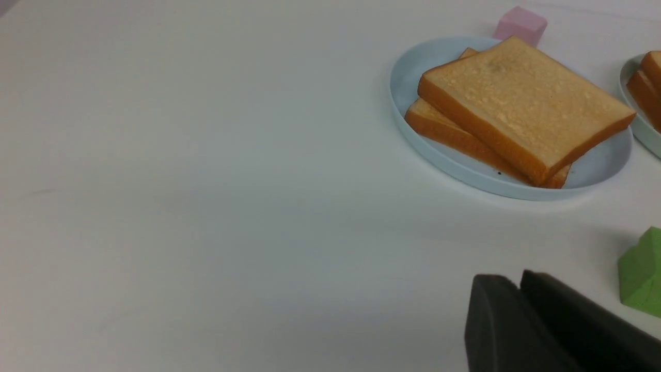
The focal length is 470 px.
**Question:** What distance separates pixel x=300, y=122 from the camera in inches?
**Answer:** 13.1

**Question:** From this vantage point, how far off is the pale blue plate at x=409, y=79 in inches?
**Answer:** 15.1

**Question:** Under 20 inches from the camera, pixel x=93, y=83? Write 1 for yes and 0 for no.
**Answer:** 1

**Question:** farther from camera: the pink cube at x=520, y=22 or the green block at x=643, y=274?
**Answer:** pink cube

